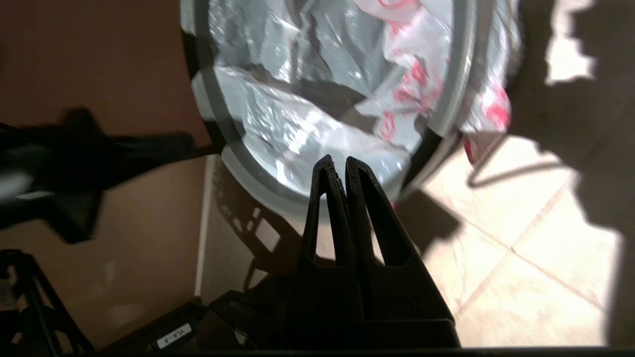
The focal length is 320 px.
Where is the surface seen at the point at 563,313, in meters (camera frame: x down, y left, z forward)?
(0.168, -0.308, 0.402)

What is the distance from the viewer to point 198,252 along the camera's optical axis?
109.2 centimetres

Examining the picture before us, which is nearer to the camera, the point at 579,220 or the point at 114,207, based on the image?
the point at 579,220

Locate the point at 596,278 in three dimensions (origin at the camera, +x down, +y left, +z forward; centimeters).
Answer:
(11.4, -32.3, 37.2)

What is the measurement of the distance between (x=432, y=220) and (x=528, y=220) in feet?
0.415

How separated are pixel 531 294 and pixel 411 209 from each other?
0.632 ft

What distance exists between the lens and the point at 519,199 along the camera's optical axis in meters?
0.406

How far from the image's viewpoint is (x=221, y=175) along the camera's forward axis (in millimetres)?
882

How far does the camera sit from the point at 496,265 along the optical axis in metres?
0.443

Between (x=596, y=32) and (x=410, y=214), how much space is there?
0.312 meters

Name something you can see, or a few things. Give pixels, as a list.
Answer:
- bag [307, 129]

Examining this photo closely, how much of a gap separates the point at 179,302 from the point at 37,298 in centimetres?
83.8

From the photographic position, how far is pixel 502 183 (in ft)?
1.357

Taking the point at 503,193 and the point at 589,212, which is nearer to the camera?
the point at 589,212

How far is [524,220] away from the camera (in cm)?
40.8

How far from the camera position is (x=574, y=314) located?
1.296 ft

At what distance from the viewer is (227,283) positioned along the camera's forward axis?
1014 mm

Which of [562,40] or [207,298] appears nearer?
[562,40]
